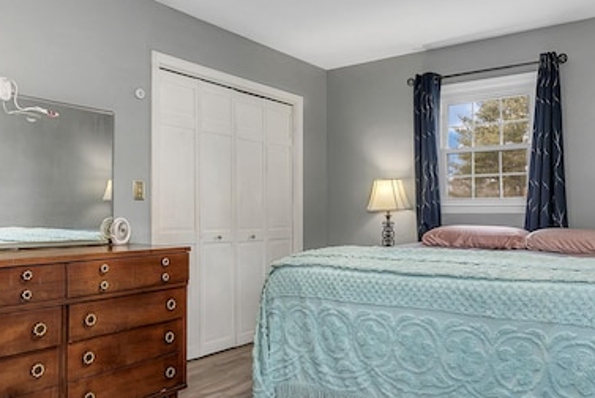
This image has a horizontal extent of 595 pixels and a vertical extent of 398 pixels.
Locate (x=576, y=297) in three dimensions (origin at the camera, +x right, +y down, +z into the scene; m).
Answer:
(1.00, 0.35, 1.76)

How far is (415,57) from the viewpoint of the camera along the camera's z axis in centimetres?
452

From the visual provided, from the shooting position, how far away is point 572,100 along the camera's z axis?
3.76 metres

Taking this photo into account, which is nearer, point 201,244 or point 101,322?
point 101,322

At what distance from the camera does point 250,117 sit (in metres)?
4.27

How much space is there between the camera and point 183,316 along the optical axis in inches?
112

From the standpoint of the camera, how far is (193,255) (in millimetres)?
3743

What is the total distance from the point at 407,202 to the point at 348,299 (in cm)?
227

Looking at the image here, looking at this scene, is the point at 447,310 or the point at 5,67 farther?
the point at 5,67

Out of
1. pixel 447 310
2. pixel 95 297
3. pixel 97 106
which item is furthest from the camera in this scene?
pixel 97 106

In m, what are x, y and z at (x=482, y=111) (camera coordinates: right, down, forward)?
(1.56, -0.74, 4.24)

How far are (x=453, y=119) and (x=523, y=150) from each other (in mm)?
654

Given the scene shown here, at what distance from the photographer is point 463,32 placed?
4023mm

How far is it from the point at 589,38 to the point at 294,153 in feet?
8.27

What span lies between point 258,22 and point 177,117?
950mm

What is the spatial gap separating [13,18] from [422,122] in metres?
3.05

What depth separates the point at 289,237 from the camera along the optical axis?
183 inches

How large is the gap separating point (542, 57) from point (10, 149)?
3.61 meters

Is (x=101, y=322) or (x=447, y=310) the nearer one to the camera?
(x=447, y=310)

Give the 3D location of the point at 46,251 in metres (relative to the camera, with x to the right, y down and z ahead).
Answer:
(-1.25, 0.26, 2.51)

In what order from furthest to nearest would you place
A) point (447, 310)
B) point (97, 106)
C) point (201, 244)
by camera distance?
point (201, 244), point (97, 106), point (447, 310)

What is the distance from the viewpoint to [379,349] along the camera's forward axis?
2.19 metres

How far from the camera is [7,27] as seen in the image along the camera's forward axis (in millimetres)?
2694
